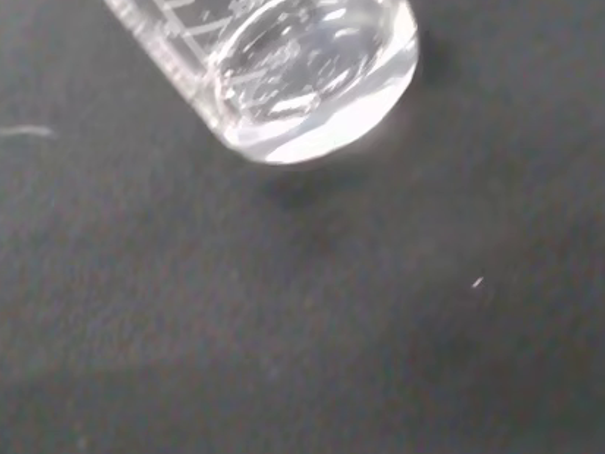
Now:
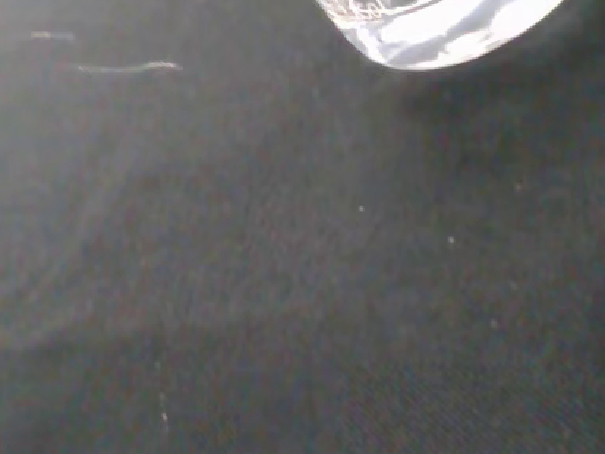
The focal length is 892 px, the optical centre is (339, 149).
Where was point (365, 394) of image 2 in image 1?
[248, 421]
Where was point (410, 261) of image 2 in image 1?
[277, 318]
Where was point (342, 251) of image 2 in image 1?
[221, 309]
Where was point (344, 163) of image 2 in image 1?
[218, 235]
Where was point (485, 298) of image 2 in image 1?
[335, 347]
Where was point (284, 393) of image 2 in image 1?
[183, 423]
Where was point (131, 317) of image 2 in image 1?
[36, 363]
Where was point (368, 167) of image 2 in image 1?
[238, 240]
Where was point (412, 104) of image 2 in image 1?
[271, 189]
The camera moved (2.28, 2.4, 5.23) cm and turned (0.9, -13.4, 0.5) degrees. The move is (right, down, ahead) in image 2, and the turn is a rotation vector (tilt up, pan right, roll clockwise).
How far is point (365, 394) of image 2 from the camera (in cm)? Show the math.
Match in image 1: (248, 421)
Lens distortion: small
With the camera's turn undone = (248, 421) rotated by (-0.9, 13.4, -0.5) degrees = (460, 437)
Disparity in x = 460 − 365 = 95 px
Pixels from centre = 460 − 339 = 121 px
Depth = (focal length × move right − pixels from centre × move ahead) / disparity = (892 × 2.28 − 121 × 5.23) / 95 = (2033.76 − 632.83) / 95 = 1400.93 / 95 = 14.7 cm
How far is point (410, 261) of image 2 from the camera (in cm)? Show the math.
Match in image 1: (277, 318)
Lens distortion: small
With the camera's turn undone = (277, 318) rotated by (-0.9, 13.4, -0.5) degrees = (489, 334)
Disparity in x = 489 − 410 = 79 px
Pixels from centre = 489 − 339 = 150 px
Depth = (focal length × move right − pixels from centre × move ahead) / disparity = (892 × 2.28 − 150 × 5.23) / 79 = (2033.76 − 784.5) / 79 = 1249.26 / 79 = 15.8 cm
